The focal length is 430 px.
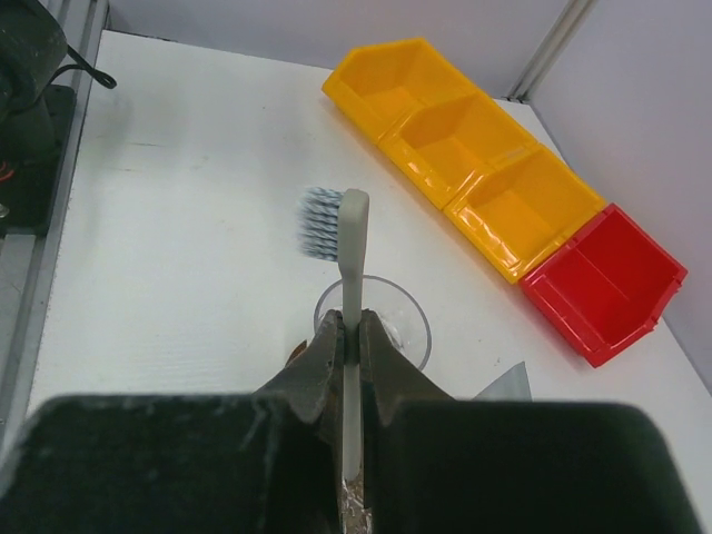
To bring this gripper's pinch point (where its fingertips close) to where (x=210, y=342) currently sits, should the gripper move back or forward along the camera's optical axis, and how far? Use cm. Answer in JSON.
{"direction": "forward", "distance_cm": 21.8}

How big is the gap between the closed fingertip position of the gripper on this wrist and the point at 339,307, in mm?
181

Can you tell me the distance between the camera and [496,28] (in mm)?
740

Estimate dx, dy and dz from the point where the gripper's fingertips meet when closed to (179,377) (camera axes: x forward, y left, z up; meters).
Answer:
(0.195, 0.141, -0.068)

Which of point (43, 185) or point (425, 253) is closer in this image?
point (43, 185)

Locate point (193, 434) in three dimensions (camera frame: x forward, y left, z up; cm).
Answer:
(3.3, 1.2, -1.2)

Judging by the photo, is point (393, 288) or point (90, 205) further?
point (90, 205)

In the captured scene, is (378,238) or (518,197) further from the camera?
(518,197)

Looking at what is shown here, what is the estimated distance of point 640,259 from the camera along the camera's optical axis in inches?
20.94

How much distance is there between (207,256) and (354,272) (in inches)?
13.00

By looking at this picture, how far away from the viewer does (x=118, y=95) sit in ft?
1.614

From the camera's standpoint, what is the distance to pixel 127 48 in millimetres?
541

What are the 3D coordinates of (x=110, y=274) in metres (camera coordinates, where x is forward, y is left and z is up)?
(0.373, 0.215, -0.004)

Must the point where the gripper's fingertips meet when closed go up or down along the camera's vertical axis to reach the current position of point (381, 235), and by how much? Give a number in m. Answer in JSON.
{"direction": "up", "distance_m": 0.057}

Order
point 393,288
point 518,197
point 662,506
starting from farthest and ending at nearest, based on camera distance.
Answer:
point 518,197
point 393,288
point 662,506

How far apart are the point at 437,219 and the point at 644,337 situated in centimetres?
30.0

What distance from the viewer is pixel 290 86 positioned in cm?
60.2

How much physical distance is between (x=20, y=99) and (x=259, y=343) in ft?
0.901

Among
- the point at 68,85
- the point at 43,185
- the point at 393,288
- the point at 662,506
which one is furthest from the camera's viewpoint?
the point at 68,85

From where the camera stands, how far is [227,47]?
67.5 cm

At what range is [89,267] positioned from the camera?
0.371m

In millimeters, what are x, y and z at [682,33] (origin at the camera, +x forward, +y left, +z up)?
(584, -442, 321)

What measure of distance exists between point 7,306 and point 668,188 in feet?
2.523

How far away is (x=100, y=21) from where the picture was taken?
0.563 metres

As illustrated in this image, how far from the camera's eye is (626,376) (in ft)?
1.620

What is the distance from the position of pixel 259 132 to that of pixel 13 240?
0.278m

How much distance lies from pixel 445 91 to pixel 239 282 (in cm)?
36.9
